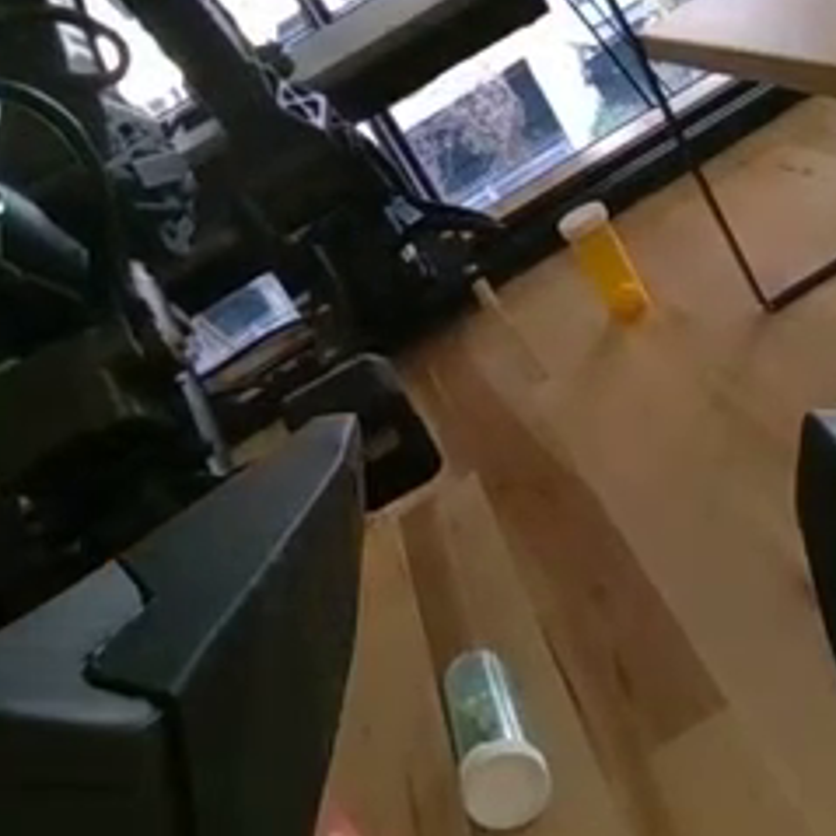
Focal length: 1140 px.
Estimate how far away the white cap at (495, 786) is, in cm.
33.7
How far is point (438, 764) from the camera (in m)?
0.377
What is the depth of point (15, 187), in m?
0.376
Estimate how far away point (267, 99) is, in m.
0.696
